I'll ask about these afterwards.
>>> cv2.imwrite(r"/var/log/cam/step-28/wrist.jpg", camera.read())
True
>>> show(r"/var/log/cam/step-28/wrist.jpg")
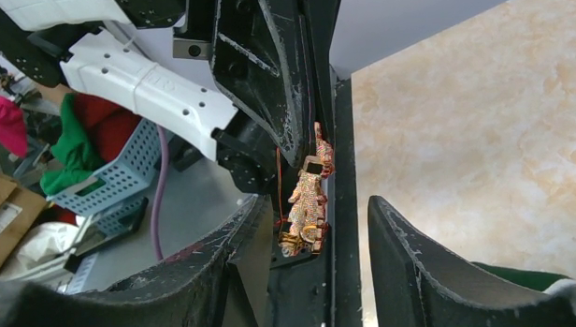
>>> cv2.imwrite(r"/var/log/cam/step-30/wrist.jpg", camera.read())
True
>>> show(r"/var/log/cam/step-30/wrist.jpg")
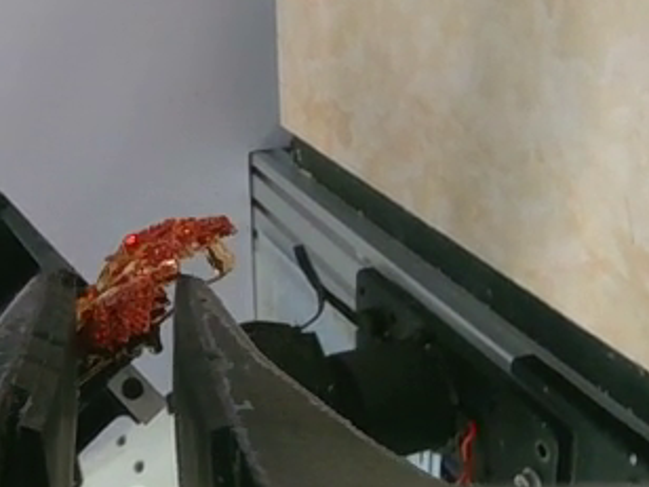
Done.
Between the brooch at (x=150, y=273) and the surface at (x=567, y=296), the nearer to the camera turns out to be the brooch at (x=150, y=273).
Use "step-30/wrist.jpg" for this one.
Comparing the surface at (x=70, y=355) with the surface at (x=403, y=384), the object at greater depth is the surface at (x=403, y=384).
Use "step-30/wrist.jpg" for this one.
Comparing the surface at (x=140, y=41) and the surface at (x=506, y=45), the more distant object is the surface at (x=140, y=41).
